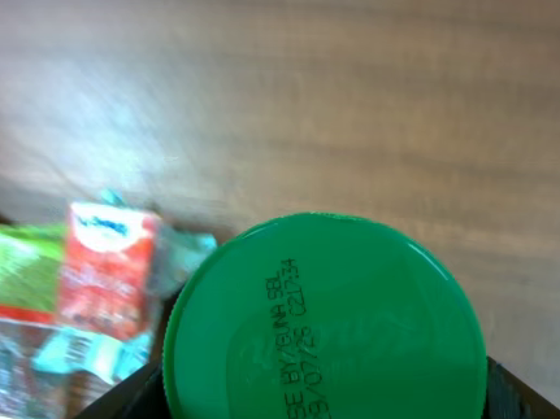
Pointing the TCP at the green-lidded jar means moving it in the image up.
